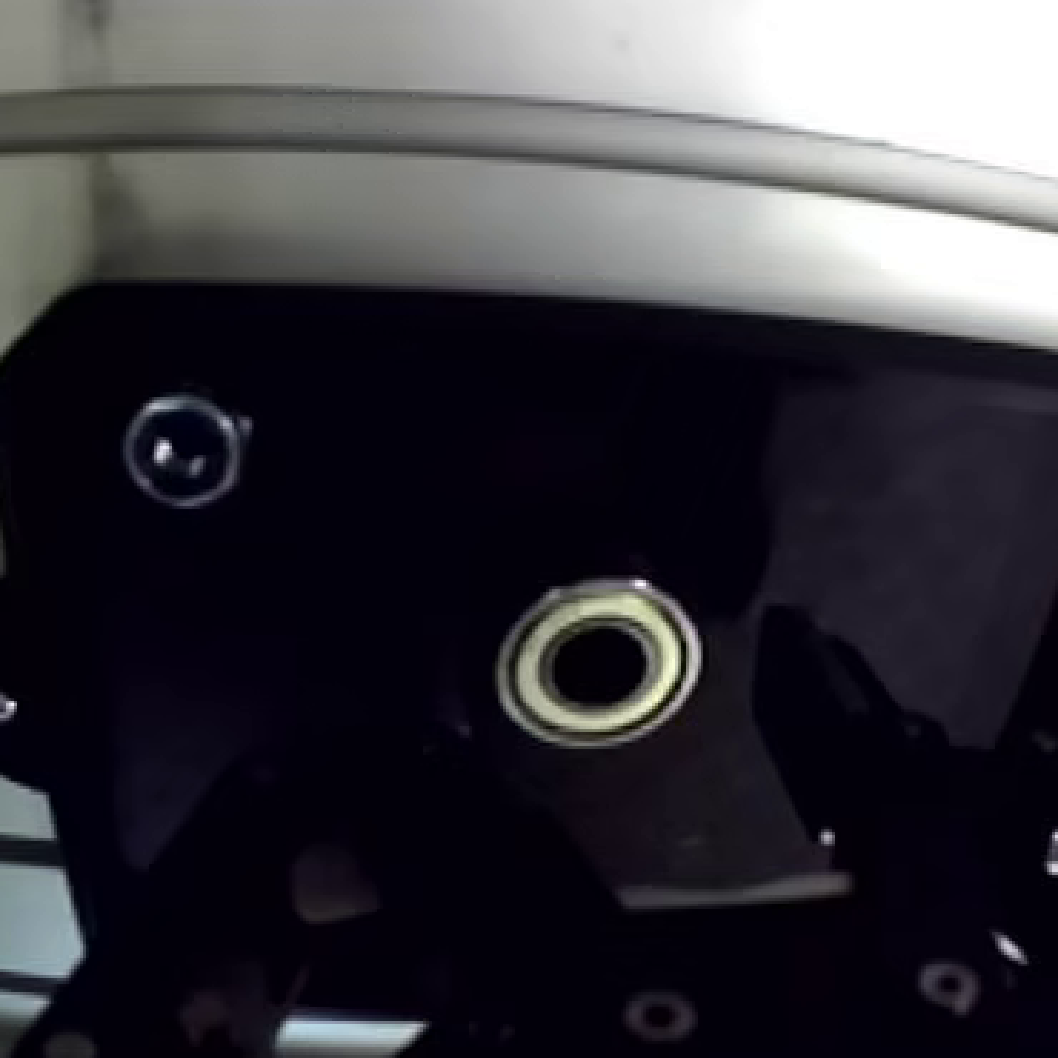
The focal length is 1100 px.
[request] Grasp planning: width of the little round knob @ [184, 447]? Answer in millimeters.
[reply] 18 millimeters
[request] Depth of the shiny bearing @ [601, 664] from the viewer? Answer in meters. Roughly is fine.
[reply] 0.18 meters
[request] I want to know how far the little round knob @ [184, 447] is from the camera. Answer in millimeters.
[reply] 158 millimeters
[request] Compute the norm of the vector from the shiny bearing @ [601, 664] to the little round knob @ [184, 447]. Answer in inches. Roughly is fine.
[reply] 3 inches
